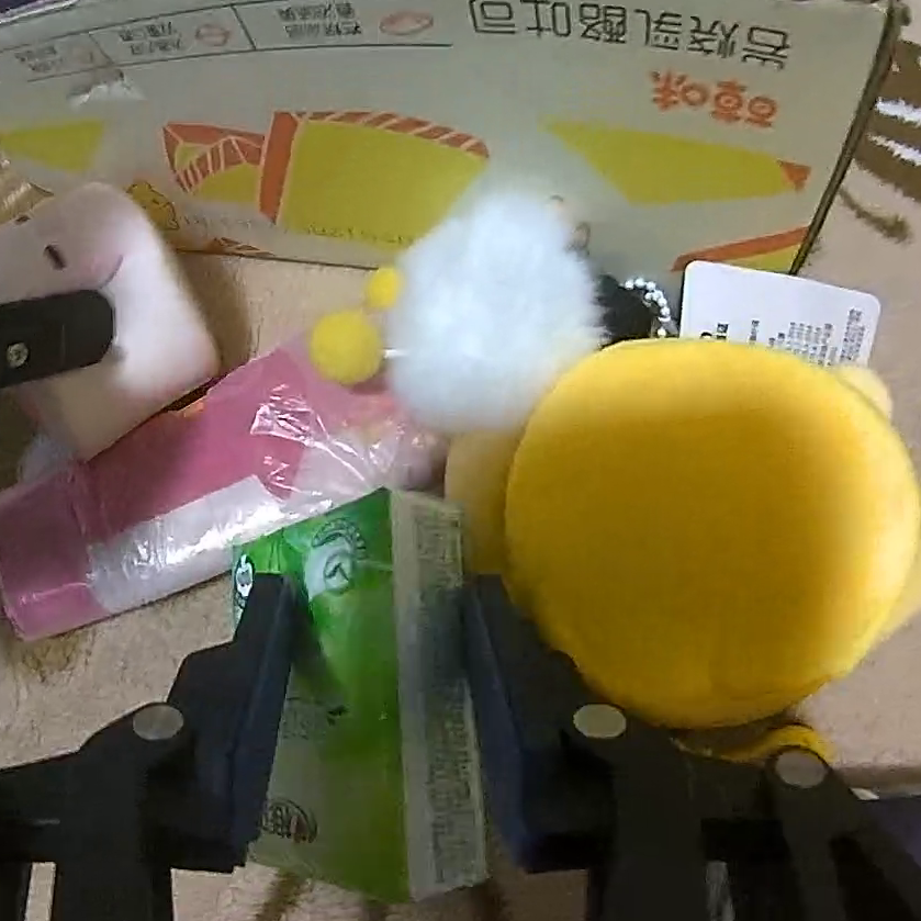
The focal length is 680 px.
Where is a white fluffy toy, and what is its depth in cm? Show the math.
Location: (489, 317)
Edge pixels: (394, 395), (572, 238)
Size in the image = √((572 - 394)² + (395 - 238)²) = 237 px
Physical size ≈ 5.3 cm
Distance from the camera = focal length × physical size / size in the image = 680 × 5.3 / 237 = 15.2 cm
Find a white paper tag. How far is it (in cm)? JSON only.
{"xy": [779, 324], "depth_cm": 14.3}
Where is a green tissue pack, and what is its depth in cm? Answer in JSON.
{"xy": [379, 670], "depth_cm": 10.1}
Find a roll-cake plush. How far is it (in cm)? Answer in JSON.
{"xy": [125, 304], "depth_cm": 16.0}
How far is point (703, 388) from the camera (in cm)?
11.7
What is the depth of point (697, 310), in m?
0.151
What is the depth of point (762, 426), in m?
0.110
